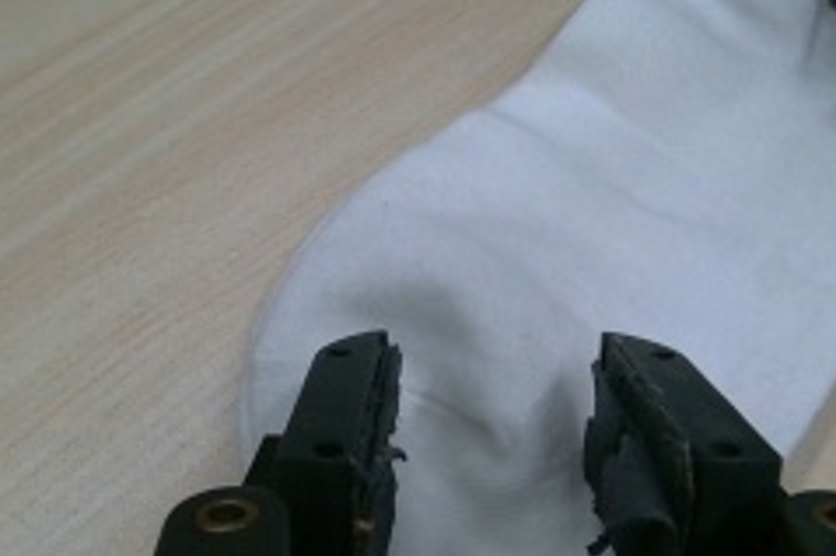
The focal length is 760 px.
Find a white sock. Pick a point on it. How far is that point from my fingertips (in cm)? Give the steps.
Where the fingertips would meet: at (495, 410), depth ≈ 11.4 cm
White sock: at (690, 194), depth ≈ 15.1 cm
Ahead = object depth - fingertip depth = 15.1 - 11.4 = 3.7 cm
Right of the fingertips ≈ 4.2 cm
Down from the fingertips ≈ -4.1 cm
Straight-line distance = √(ahead² + right² + down²) = √(3.7² + 4.2² + (-4.1)²) = 6.9 cm
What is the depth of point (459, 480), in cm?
10.1
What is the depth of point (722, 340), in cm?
12.9
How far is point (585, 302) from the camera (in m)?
0.125
